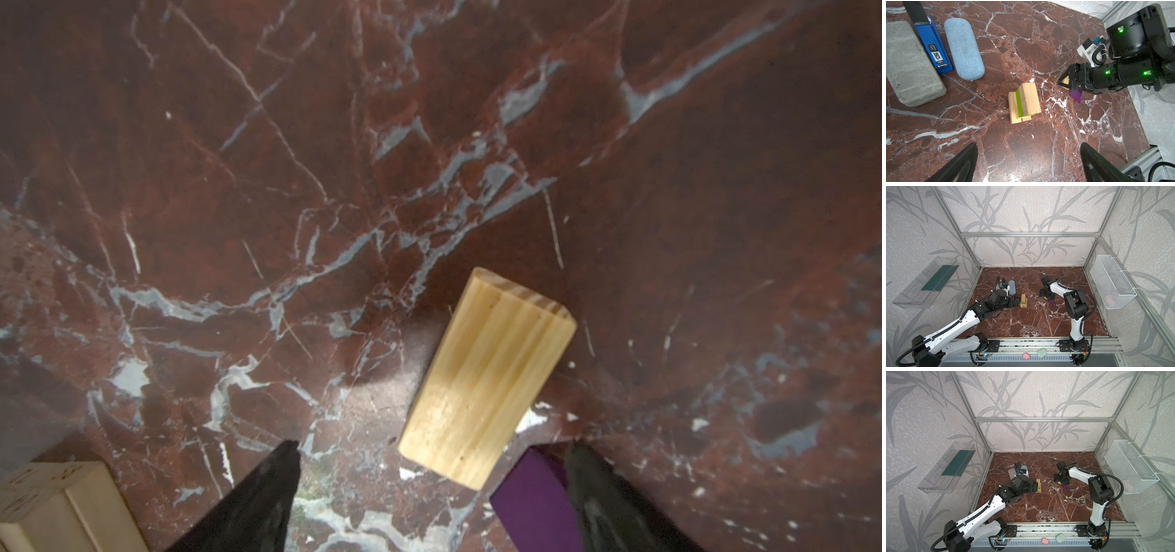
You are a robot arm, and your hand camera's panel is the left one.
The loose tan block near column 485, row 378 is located 3.0 centimeters from the end effector's fingertips.
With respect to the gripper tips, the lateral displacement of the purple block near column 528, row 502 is 3.5 centimeters to the right.
